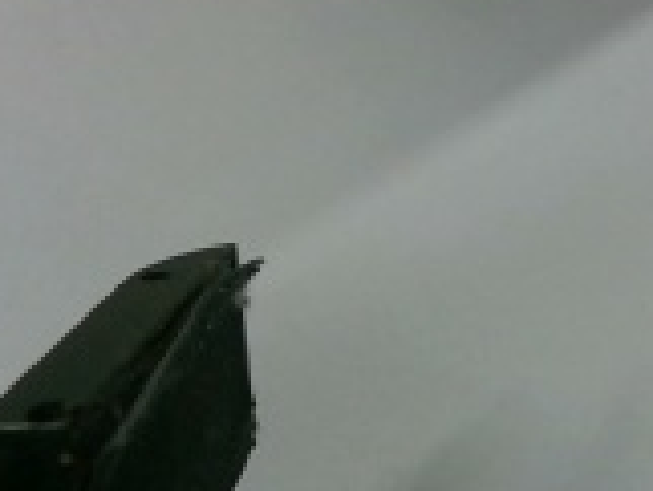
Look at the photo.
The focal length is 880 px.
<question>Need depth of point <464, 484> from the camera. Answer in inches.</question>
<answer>4.9 in.</answer>
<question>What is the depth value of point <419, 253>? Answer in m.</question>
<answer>0.152 m.</answer>
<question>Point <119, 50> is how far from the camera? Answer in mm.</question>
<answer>202 mm.</answer>
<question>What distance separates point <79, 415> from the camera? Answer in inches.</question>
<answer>2.7 in.</answer>
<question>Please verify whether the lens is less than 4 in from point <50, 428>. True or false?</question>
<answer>True.</answer>
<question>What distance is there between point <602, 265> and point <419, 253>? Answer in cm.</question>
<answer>3.1 cm.</answer>
